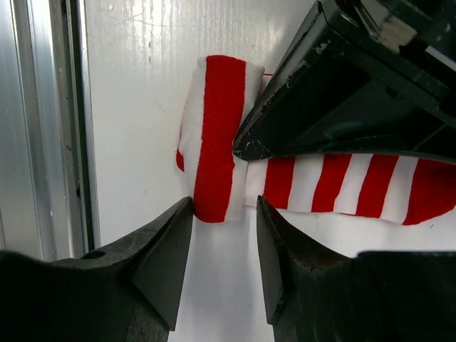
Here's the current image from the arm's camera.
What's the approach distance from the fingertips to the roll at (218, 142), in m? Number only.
0.026
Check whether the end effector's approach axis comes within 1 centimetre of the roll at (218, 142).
No
